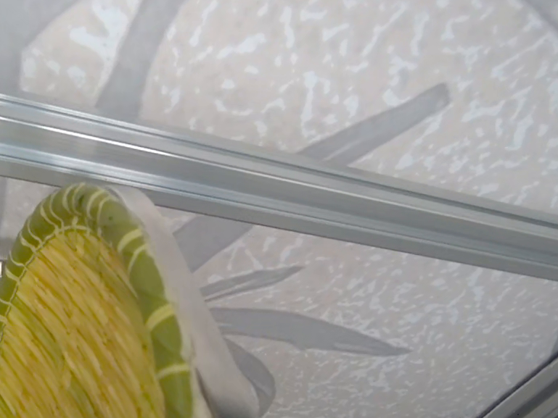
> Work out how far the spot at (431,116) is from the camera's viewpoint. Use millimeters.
Roughly 336 millimeters.
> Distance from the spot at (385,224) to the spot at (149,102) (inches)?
Roughly 6.1 inches.
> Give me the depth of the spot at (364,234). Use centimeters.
Roughly 31.5 centimeters.
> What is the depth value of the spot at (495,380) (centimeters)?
Roughly 53.5 centimeters.
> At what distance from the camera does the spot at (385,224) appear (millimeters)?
Roughly 323 millimeters.
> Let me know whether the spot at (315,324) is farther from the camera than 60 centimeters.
No.
